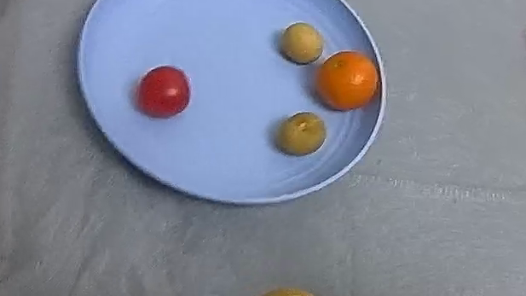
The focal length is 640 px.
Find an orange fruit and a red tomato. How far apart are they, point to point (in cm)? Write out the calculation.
Orange fruit: at (347, 80), depth ≈ 39.3 cm
Red tomato: at (162, 95), depth ≈ 36.4 cm
Offset across the image ≈ 11.1 cm
Depth offset = 39.3 − 36.4 = 2.9 cm
Straight-line distance = √(offset across the image² + depth offset²) = √(11.1² + 2.9²) = 11.5 cm
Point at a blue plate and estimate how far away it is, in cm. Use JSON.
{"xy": [200, 10], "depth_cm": 41.8}
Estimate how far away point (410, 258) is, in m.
0.382
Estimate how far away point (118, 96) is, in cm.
37.1
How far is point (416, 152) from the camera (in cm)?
41.9
